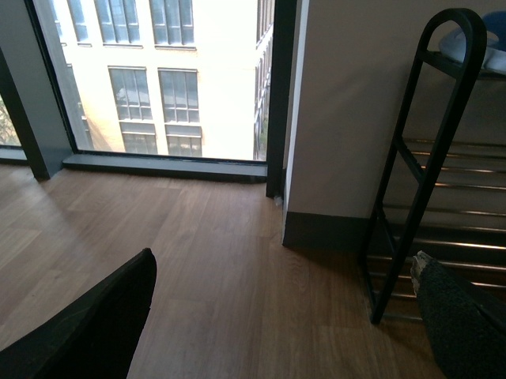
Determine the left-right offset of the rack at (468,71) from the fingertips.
243 millimetres to the right
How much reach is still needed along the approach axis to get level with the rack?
308 millimetres
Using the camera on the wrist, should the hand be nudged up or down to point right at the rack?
up
